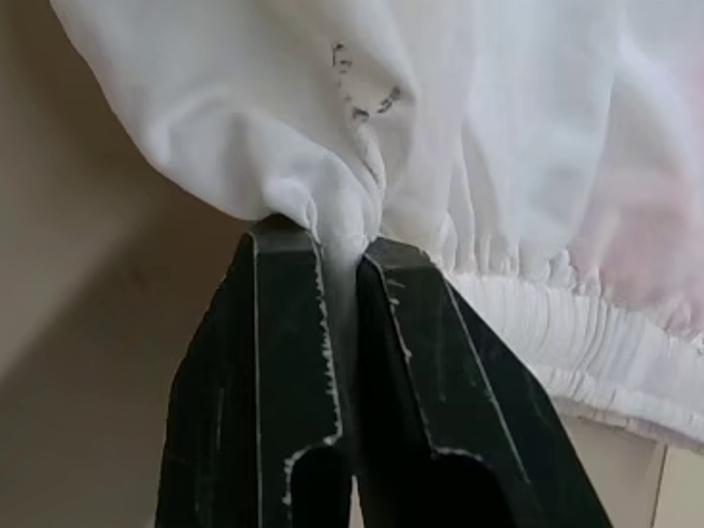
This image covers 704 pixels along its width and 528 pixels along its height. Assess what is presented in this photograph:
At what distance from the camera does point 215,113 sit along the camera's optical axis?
0.09 metres

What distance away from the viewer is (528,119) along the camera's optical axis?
4.88 inches

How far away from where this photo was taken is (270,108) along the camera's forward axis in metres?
0.09

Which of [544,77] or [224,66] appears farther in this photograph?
[544,77]

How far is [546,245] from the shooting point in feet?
0.43

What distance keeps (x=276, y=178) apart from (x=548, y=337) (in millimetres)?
69

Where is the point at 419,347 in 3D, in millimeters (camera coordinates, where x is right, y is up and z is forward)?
(6, -7, 70)

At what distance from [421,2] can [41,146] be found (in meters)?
0.05

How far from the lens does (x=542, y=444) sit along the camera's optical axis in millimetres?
66

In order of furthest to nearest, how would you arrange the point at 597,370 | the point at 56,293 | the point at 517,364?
the point at 597,370
the point at 56,293
the point at 517,364

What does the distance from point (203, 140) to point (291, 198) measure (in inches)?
0.51

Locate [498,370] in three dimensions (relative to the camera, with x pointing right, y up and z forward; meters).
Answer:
(0.013, -0.009, 0.070)

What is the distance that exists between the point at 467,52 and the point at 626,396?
0.08 meters

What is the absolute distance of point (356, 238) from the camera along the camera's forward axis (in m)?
0.09

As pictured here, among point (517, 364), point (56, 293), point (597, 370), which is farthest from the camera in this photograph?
point (597, 370)

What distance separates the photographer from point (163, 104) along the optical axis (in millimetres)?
85

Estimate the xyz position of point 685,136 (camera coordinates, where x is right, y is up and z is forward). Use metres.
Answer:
(0.063, 0.024, 0.148)

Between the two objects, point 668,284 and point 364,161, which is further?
point 668,284

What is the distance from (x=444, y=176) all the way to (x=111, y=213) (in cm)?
4.7

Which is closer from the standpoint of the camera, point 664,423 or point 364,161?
point 364,161

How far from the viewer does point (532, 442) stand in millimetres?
66

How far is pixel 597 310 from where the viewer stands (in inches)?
5.60

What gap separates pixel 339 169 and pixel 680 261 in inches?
3.63
